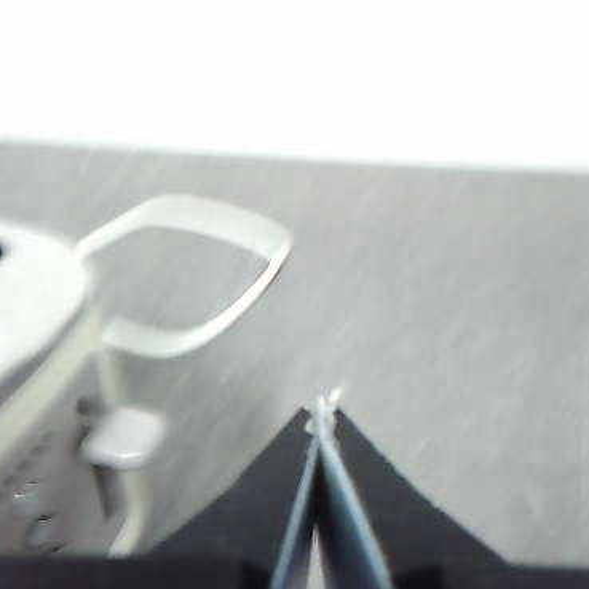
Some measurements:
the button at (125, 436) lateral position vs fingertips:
left: 8.5 centimetres
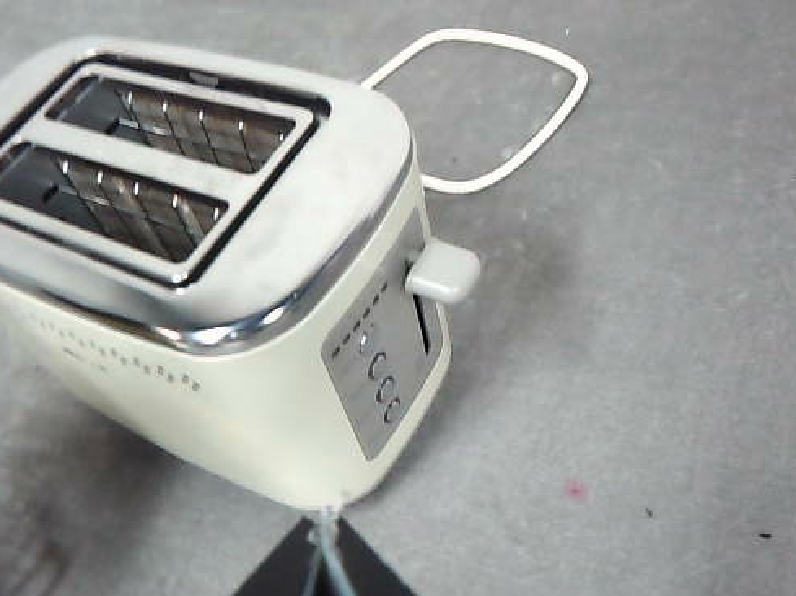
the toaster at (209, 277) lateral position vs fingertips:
left: 4.9 centimetres
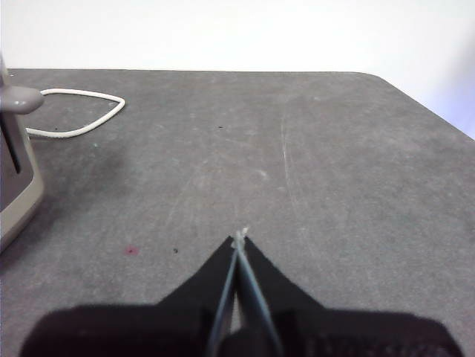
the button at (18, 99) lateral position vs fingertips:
left: 15.3 centimetres
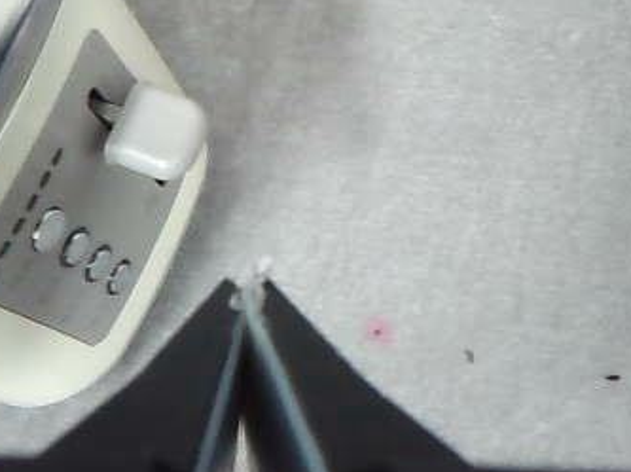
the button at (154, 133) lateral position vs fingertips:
left: 3.2 centimetres
